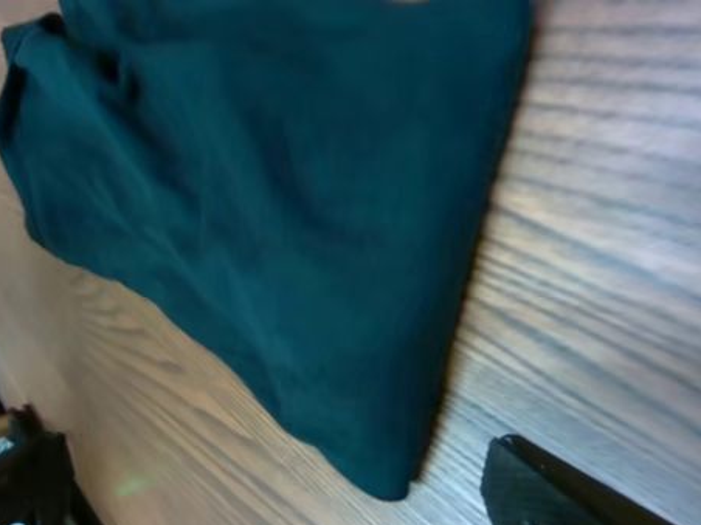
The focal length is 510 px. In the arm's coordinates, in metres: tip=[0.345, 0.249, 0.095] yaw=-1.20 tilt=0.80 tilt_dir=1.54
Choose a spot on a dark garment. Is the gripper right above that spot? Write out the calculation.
Dark garment: pixel (252, 141)
Going straight down, the gripper lands at: (493, 348)
Offset right in the image: about -0.078 m
Offset up in the image: about 0.071 m
Image right, in the arm's axes = (cos(yaw), sin(yaw)) = (cos(-1.20), sin(-1.20)) = (0.362, -0.932)
Image up, in the arm's axes = (-sin(yaw), cos(yaw)) = (0.932, 0.362)
Move = offset right * image right + offset up * image up = -0.078 * (0.362, -0.932) + 0.071 * (0.932, 0.362) = (0.038, 0.098) m
New position = tip + move = (0.345, 0.249) + (0.038, 0.098) = (0.383, 0.347) m
Distance to move = sqrt(0.038^2 + 0.098^2) = 0.105 m
Lined up (within 0.02 m)? 0.105 >= 0.02, so no
